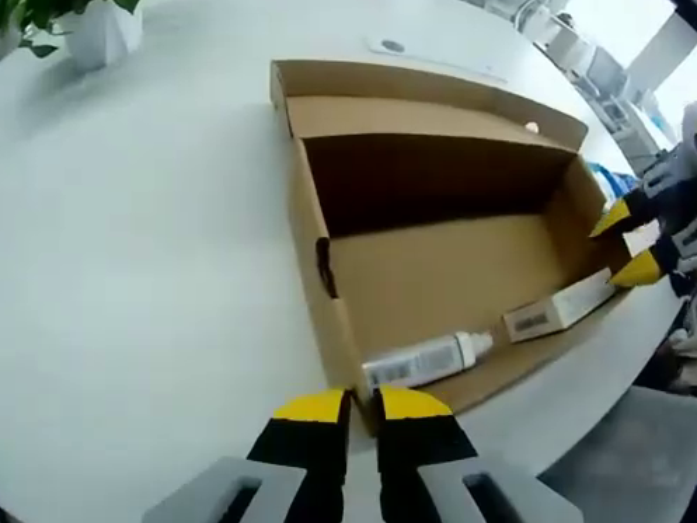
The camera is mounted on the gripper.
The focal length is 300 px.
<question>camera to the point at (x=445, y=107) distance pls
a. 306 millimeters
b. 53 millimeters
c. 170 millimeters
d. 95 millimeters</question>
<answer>a</answer>
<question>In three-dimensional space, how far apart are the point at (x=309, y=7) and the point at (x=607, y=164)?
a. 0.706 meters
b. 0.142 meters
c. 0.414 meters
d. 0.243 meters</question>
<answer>a</answer>
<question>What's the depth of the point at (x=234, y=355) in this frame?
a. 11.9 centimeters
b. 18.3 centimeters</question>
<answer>b</answer>
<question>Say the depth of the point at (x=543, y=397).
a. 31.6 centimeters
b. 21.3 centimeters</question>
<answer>b</answer>
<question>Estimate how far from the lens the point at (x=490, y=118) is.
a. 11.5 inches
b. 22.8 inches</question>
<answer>a</answer>
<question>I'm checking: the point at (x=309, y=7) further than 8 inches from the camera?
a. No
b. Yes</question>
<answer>b</answer>
